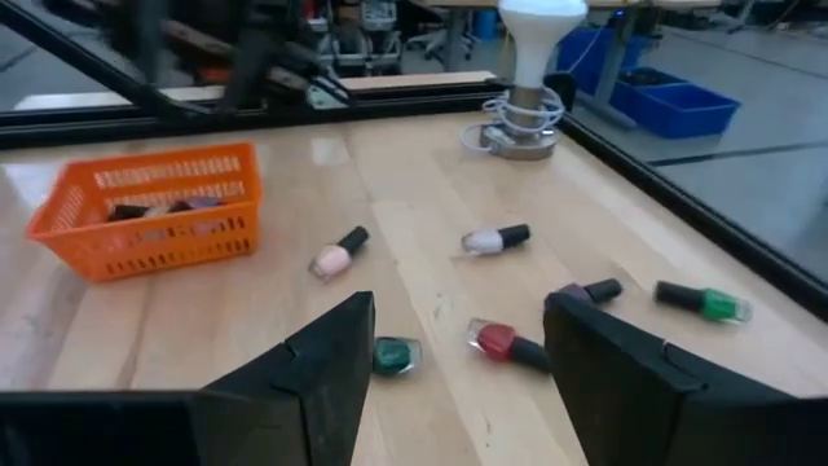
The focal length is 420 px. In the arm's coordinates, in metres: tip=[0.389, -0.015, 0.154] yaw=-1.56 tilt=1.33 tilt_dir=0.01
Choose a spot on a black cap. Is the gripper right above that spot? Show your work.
Black cap: at (355, 238)
Where the gripper would land: below the picture
Error right in the picture ≈ -0.061 m
Error up in the picture ≈ 0.208 m
Picture right, in the arm's axes = (cos(yaw), sin(yaw)) = (cos(-1.56), sin(-1.56)) = (0.011, -1.000)
Picture up, in the arm's axes = (-sin(yaw), cos(yaw)) = (1.000, 0.011)
Move = error right × picture right + error up × picture up = -0.061 × (0.011, -1.000) + 0.208 × (1.000, 0.011) = (0.207, 0.063) m
Goal = tip + move = (0.389, -0.015) + (0.207, 0.063) = (0.596, 0.048) m
Length of the move = √(0.207² + 0.063²) = 0.216 m
Lined up (within 0.02 m)? 0.216 ≥ 0.02, so no
